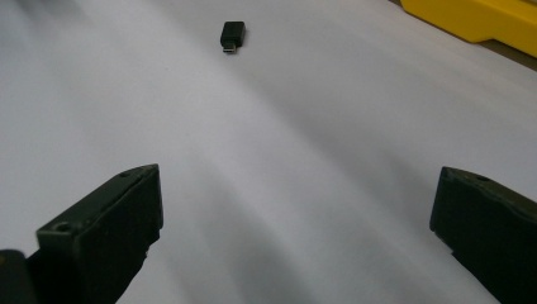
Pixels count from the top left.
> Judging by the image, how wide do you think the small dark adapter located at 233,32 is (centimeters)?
Probably around 1.5 cm.
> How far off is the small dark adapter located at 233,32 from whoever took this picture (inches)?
Depth: 7.3 in.
